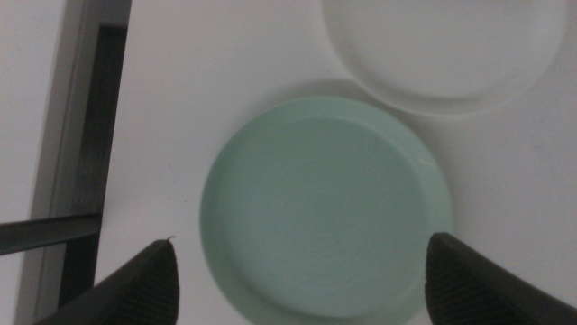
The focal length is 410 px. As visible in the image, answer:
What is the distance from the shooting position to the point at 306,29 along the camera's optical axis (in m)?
0.34

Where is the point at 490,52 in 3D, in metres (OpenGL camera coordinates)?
(0.160, 0.087, -0.324)

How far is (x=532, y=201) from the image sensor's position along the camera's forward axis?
309 millimetres

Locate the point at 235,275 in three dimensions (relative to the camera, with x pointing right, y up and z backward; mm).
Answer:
(-39, -85, -306)

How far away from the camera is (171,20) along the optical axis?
1.114 ft

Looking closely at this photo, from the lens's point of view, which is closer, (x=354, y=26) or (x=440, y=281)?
(x=440, y=281)

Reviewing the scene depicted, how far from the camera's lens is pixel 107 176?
12.71 inches

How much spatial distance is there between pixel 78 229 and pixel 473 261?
10.68 inches

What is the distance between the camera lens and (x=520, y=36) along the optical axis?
0.32 metres

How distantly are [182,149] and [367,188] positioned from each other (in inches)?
5.82

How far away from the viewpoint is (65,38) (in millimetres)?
345

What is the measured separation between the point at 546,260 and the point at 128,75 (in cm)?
35.3

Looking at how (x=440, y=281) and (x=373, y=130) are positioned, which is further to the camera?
(x=373, y=130)

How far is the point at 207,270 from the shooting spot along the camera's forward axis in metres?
0.31

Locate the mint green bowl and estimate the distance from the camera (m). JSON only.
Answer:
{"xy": [326, 210], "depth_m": 0.313}

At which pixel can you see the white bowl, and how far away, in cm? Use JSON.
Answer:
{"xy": [447, 50], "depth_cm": 32.6}

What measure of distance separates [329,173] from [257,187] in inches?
2.24

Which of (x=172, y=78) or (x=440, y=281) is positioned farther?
(x=172, y=78)

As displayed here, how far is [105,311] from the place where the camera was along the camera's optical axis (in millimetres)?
79
